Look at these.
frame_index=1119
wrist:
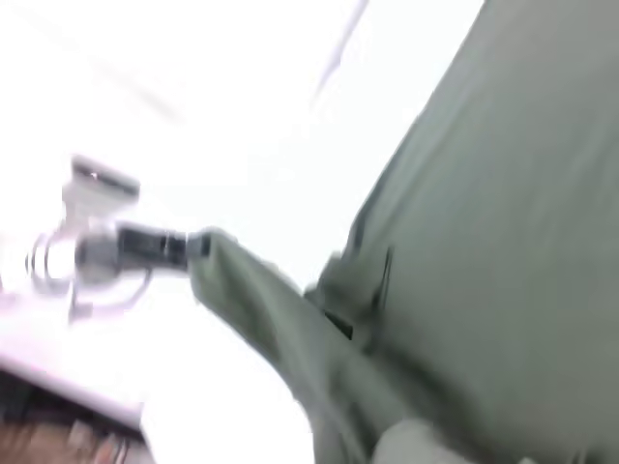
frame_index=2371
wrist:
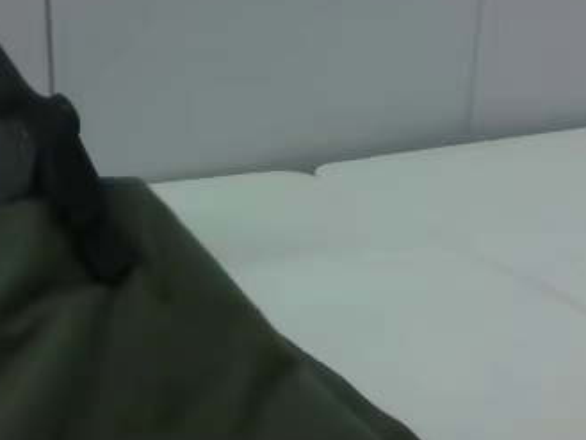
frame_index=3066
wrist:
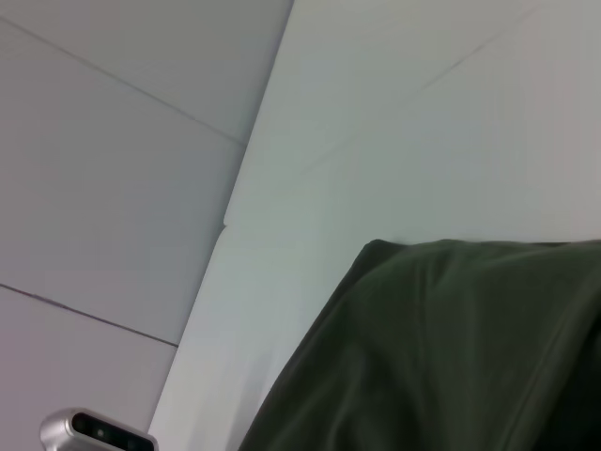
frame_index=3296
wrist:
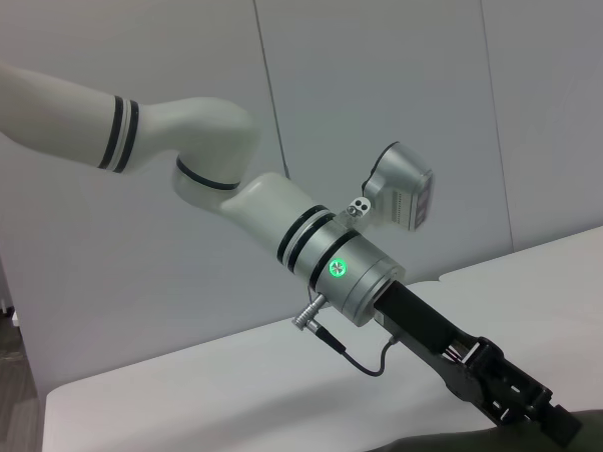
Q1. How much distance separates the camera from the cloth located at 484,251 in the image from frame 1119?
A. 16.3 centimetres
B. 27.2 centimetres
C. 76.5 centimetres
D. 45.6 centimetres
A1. D. 45.6 centimetres

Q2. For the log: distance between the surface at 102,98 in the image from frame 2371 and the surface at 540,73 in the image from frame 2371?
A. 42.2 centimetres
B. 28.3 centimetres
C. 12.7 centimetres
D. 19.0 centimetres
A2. A. 42.2 centimetres

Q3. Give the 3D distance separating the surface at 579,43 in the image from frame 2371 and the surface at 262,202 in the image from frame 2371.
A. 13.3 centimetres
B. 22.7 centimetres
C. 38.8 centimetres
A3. C. 38.8 centimetres

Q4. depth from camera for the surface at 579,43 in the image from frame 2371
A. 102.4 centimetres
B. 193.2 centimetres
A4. A. 102.4 centimetres

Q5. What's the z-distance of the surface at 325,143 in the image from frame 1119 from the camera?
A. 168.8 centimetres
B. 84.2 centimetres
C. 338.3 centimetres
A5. B. 84.2 centimetres

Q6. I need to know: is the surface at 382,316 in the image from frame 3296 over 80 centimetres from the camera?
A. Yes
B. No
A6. B. No

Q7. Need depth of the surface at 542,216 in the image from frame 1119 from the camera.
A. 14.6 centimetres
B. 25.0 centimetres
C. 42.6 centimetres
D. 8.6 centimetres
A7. C. 42.6 centimetres

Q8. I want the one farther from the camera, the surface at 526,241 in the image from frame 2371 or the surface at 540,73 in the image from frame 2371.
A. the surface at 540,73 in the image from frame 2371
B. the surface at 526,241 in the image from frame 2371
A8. A. the surface at 540,73 in the image from frame 2371

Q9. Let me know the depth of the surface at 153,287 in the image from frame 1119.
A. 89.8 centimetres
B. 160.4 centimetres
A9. A. 89.8 centimetres

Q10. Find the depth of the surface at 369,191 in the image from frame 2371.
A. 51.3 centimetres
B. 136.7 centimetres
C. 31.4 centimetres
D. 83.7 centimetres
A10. D. 83.7 centimetres

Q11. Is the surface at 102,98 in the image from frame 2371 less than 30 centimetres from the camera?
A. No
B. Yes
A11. A. No

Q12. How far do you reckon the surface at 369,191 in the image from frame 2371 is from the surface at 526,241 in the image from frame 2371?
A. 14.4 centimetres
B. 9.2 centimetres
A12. A. 14.4 centimetres

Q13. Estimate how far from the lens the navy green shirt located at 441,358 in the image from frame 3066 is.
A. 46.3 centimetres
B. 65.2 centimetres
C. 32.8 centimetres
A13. C. 32.8 centimetres

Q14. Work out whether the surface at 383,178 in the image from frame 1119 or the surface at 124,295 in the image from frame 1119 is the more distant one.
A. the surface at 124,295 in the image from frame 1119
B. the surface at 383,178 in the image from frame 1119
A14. A. the surface at 124,295 in the image from frame 1119

